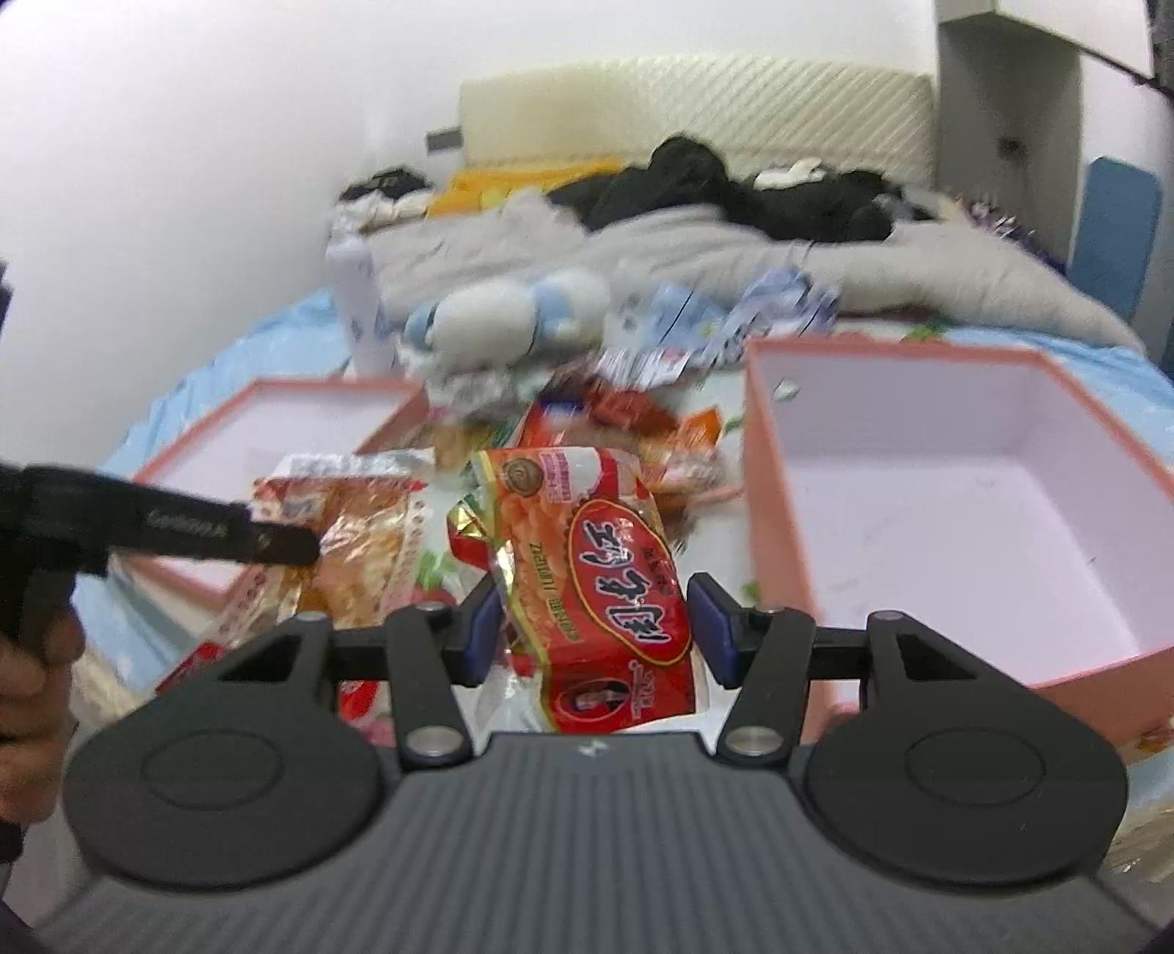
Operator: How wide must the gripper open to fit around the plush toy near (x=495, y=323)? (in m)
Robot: 0.105 m
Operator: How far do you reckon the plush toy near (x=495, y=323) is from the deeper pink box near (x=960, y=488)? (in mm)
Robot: 519 mm
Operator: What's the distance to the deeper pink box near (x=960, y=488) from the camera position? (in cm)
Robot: 41.1 cm
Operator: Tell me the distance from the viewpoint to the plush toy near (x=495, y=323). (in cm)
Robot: 61.0 cm
